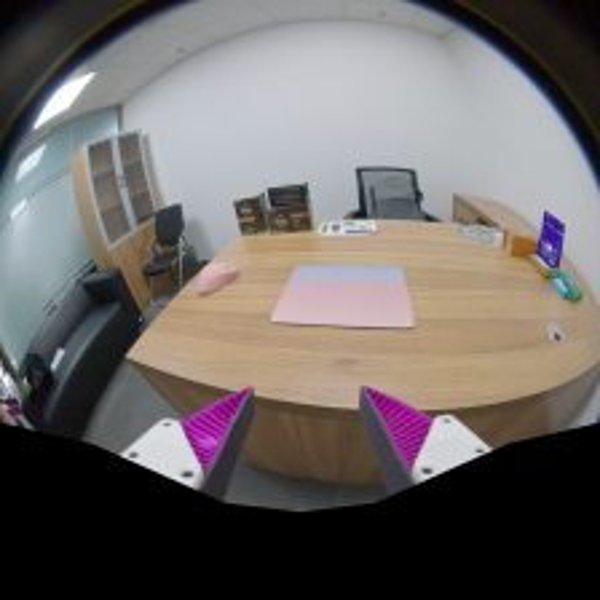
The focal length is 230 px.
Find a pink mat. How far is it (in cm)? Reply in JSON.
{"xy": [346, 298], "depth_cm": 45.4}
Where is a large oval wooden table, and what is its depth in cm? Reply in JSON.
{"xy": [376, 349], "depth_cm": 34.3}
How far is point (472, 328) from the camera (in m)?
0.332
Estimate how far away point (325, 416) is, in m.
0.296
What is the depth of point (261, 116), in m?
1.519
